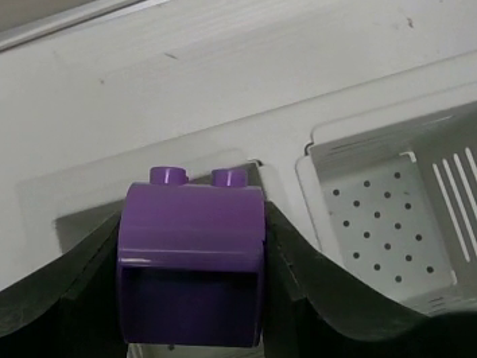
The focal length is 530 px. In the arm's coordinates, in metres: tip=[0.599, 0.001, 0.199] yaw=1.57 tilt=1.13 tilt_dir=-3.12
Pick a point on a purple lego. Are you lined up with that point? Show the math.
Purple lego: at (189, 238)
Going straight down, the gripper lands at: (197, 215)
Offset right in the picture ≈ 0.001 m
Offset up in the picture ≈ -0.009 m
Picture right, in the arm's axes = (cos(yaw), sin(yaw)) = (cos(1.57), sin(1.57)) = (0.001, 1.000)
Picture up, in the arm's axes = (-sin(yaw), cos(yaw)) = (-1.000, 0.001)
Move = offset right × picture right + offset up × picture up = 0.001 × (0.001, 1.000) + (-0.009) × (-1.000, 0.001) = (0.009, 0.001) m
New position = tip + move = (0.599, 0.001) + (0.009, 0.001) = (0.608, 0.002) m
Distance to move = √(0.009² + 0.001²) = 0.009 m
Lined up (within 0.02 m)? 0.009 < 0.02, so yes
